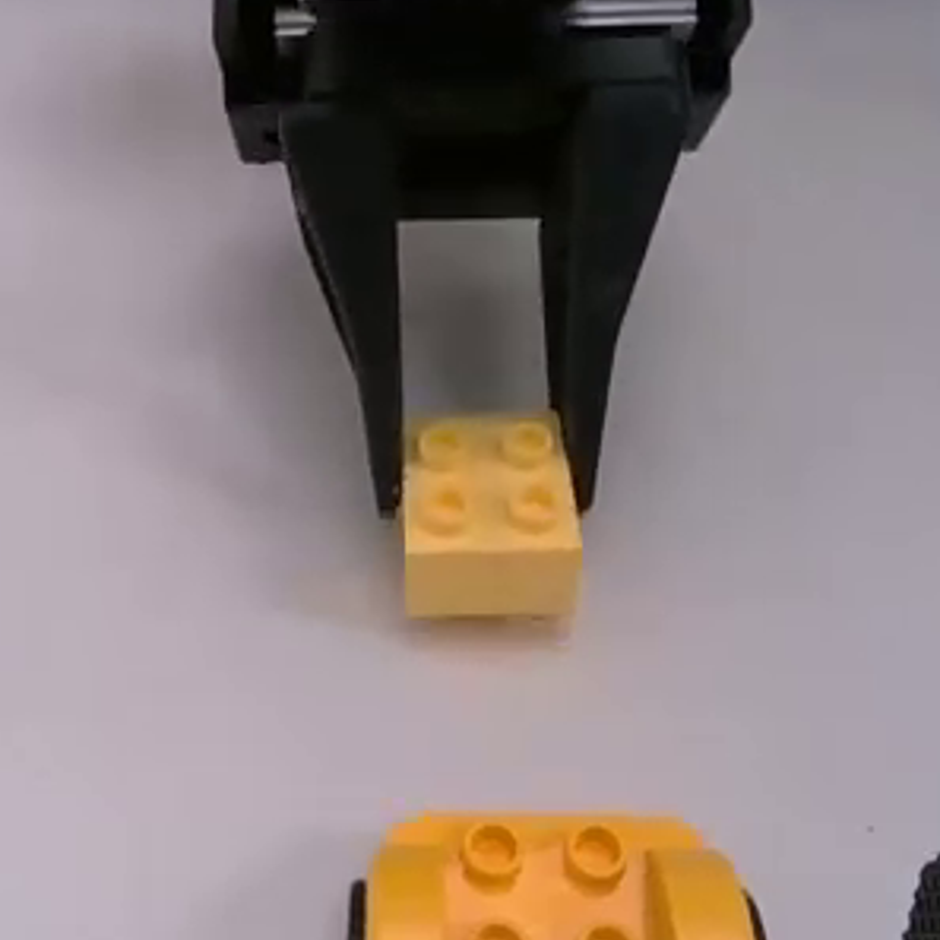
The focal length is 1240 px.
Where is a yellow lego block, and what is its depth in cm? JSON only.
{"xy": [492, 530], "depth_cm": 23.0}
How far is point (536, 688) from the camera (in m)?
0.237
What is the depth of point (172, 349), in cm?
30.6
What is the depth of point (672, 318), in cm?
30.4
